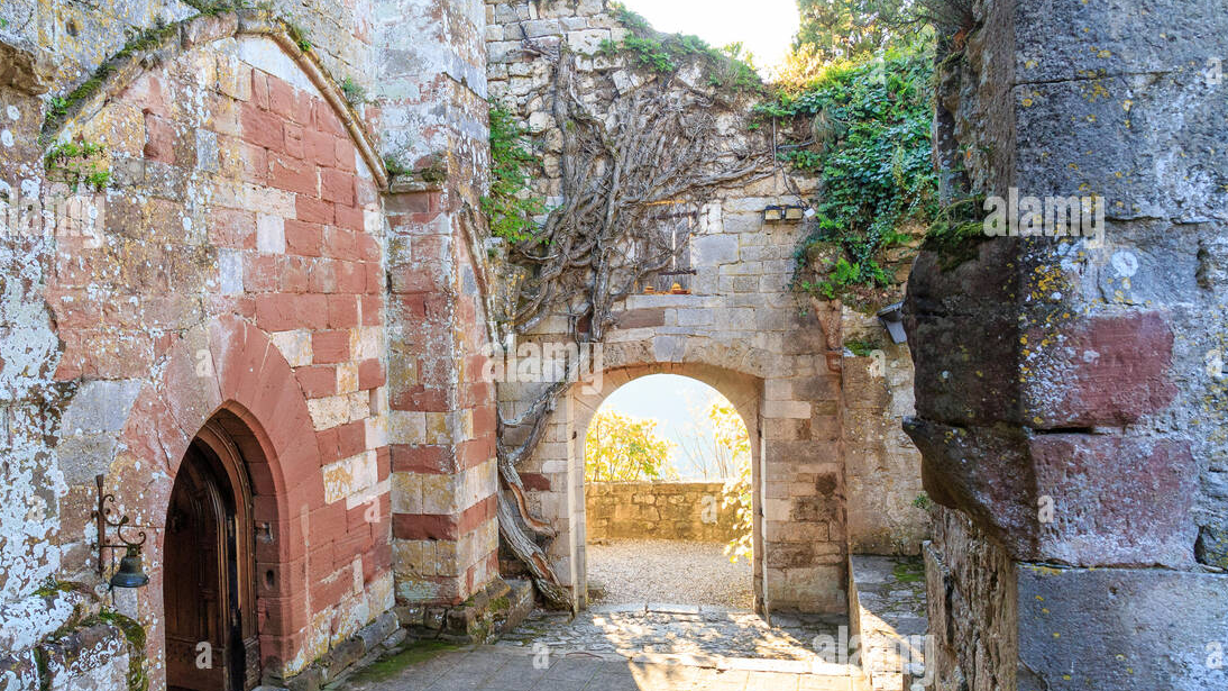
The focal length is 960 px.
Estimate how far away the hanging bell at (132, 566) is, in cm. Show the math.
Opposite edges: (129, 544), (129, 588)
Physical span ≈ 18.4 cm
Span in the image = 588 − 544 = 44 px
Distance = focal length × physical span ÷ span in the image = 960 × 18.4 ÷ 44 = 401.5 cm
